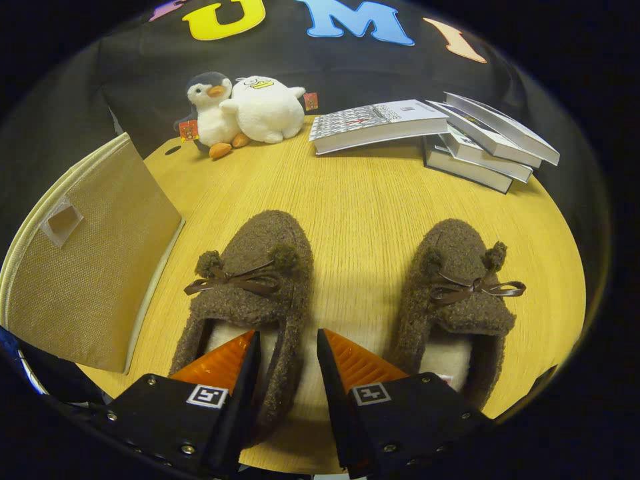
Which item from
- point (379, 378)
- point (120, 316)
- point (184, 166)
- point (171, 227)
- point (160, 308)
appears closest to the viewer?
point (379, 378)

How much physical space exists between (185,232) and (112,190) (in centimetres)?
14.6

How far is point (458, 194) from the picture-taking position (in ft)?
0.911

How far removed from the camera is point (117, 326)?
141 mm

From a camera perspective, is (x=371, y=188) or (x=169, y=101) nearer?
(x=371, y=188)

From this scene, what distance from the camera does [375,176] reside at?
31.2 centimetres

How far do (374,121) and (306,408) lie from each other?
0.440 m

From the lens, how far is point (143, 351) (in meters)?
0.160

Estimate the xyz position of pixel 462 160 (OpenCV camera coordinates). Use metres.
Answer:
(0.235, -0.147, 0.275)

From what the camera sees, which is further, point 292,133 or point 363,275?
point 292,133

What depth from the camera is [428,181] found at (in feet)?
0.980

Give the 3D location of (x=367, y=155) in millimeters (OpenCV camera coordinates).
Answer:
(86, -169, 351)

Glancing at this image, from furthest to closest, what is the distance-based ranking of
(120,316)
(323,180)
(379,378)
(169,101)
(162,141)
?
1. (162,141)
2. (169,101)
3. (323,180)
4. (120,316)
5. (379,378)

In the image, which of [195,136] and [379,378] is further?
[195,136]

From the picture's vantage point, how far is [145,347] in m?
0.163

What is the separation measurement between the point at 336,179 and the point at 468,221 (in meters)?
0.202

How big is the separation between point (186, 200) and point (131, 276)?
0.202 meters

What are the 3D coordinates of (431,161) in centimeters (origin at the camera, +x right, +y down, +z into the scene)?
(19.4, -15.1, 31.5)

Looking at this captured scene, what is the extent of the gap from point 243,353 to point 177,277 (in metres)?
0.187

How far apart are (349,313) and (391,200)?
0.175m

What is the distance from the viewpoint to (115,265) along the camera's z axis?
0.502ft

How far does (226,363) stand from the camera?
0.293ft

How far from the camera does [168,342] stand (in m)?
0.171
